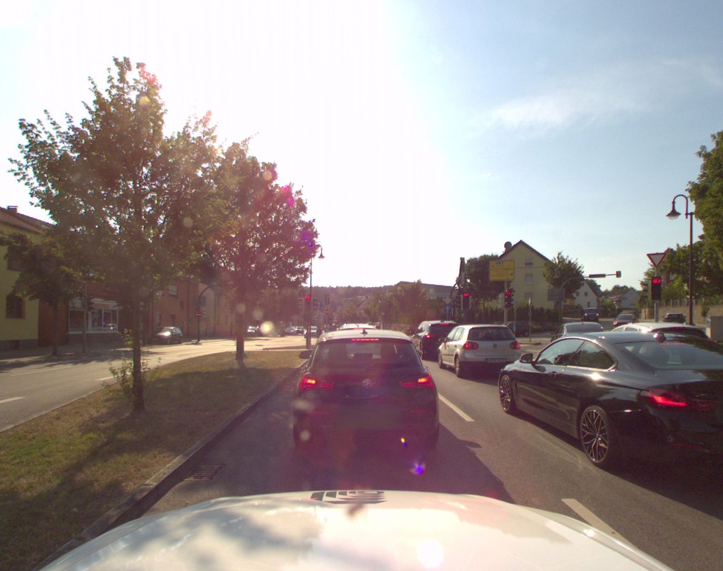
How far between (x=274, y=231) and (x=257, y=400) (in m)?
8.01

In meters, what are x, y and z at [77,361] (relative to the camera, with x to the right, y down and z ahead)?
(-12.93, 3.40, 19.59)

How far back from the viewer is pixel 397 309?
76.2 metres

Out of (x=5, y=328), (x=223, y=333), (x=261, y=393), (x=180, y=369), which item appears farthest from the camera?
(x=223, y=333)

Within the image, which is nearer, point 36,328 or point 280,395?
point 280,395

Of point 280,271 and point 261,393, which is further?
point 280,271

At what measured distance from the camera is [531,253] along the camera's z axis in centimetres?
7007

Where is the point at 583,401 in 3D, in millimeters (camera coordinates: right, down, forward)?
(2487, 1309, 5122)

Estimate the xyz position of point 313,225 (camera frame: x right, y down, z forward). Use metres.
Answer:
(-1.88, -2.21, 17.38)

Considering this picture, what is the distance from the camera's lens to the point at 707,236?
14.5 metres

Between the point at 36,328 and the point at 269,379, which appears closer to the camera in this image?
the point at 269,379

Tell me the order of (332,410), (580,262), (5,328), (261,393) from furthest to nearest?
1. (580,262)
2. (5,328)
3. (261,393)
4. (332,410)

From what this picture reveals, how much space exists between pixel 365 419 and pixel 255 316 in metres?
76.1

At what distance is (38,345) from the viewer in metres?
29.8

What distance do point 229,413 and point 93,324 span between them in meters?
36.0

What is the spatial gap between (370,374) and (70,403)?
246 inches

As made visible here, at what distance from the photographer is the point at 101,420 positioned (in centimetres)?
631

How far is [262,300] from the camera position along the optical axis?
6415 centimetres

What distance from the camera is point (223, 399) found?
8.15 meters

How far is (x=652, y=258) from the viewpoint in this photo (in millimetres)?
22923

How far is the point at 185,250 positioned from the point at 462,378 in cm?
835

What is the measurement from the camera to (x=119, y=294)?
102ft

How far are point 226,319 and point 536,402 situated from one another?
206 feet
